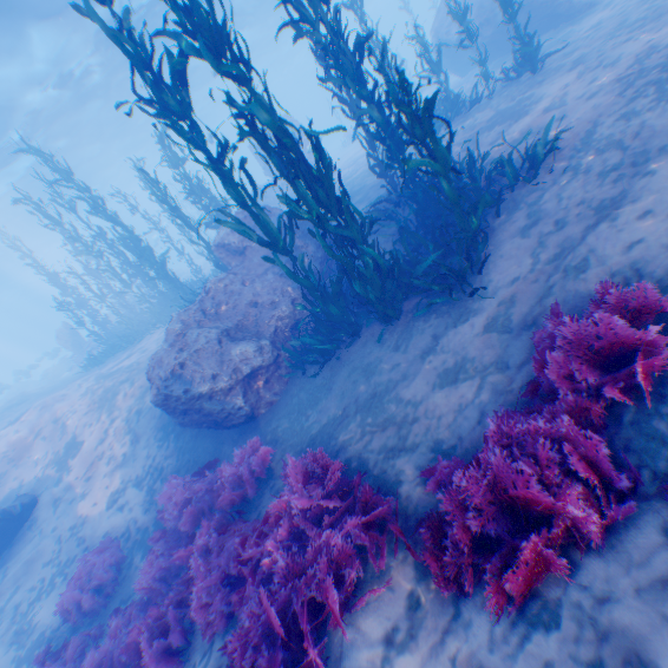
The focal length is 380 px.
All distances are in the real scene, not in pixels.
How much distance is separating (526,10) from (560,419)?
16.5 metres

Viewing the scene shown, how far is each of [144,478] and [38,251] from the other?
55.8m

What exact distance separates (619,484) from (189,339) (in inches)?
314

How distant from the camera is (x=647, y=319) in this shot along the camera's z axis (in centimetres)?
322

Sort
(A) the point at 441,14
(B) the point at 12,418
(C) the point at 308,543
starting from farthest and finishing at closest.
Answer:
(A) the point at 441,14 → (B) the point at 12,418 → (C) the point at 308,543

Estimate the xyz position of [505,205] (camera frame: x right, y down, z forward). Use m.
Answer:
(2.93, -2.20, 6.45)

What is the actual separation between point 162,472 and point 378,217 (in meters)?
8.10

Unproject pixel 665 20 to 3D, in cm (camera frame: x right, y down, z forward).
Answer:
(598, -567, 678)

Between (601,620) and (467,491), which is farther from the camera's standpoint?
(467,491)

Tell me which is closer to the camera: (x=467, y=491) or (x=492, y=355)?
(x=467, y=491)

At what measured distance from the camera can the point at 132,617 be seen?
6.28 meters

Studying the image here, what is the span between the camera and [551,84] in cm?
819

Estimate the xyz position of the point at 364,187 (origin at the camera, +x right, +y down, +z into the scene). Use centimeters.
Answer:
(100, -492, 1254)

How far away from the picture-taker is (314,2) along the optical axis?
19.7ft

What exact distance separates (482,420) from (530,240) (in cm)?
289

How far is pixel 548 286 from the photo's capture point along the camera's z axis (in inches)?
182

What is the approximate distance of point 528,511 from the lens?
2.90 metres

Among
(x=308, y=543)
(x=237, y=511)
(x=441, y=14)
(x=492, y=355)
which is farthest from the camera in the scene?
(x=441, y=14)

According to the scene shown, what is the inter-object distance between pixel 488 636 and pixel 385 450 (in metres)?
2.36

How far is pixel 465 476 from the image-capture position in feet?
10.5

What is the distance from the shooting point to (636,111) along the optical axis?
214 inches

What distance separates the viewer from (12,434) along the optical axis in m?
13.1

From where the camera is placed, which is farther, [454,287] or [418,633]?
[454,287]
